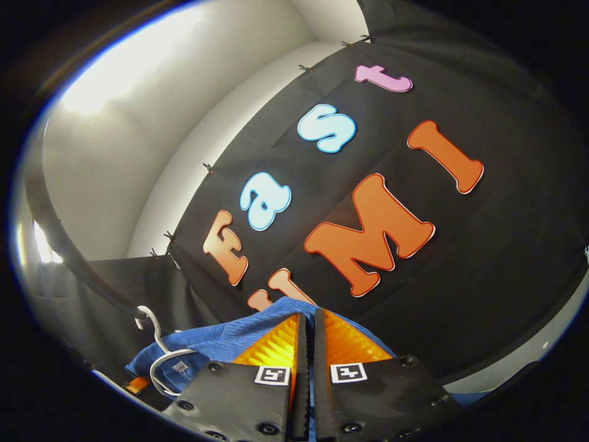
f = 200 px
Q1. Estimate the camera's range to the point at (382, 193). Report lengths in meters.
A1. roughly 0.664 meters

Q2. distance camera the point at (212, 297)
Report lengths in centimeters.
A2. roughly 86.5 centimeters

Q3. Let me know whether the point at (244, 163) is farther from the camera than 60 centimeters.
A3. yes

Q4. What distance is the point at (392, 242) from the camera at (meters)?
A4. roughly 0.642 meters

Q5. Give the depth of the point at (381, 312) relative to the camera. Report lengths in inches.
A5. roughly 24.2 inches

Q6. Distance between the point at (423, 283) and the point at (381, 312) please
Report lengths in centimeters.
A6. roughly 20.3 centimeters

